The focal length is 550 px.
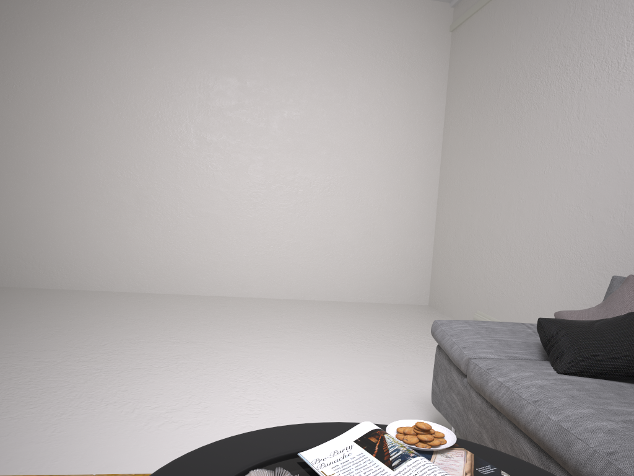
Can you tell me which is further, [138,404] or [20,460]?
[138,404]

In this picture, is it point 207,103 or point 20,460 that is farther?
point 207,103

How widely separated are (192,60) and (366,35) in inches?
70.0

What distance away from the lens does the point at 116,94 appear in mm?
5270

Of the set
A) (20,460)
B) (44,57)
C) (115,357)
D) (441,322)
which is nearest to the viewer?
(20,460)

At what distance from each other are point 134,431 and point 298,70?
413 cm

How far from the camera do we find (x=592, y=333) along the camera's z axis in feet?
6.72

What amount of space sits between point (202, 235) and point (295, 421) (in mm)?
3320

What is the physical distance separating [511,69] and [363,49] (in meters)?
1.78

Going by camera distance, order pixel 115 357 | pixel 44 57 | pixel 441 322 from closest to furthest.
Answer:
pixel 441 322
pixel 115 357
pixel 44 57

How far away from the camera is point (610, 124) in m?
3.17

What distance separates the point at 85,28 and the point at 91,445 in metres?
4.37

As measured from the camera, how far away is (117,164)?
531cm

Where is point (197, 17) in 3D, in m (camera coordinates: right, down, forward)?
(-1.38, -2.15, 5.35)

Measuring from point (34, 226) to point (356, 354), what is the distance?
348cm

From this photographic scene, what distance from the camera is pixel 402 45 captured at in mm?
5719

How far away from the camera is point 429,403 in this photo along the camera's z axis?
2887 millimetres

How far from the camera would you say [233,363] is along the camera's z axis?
3.33 m

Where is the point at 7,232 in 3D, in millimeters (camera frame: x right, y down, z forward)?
(-3138, -61, 5186)

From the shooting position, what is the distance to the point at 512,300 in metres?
4.16

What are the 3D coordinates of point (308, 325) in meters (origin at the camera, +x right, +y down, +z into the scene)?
(-0.25, 0.72, 4.52)

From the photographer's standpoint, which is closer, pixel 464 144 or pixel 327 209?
pixel 464 144

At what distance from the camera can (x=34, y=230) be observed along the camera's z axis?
17.2ft
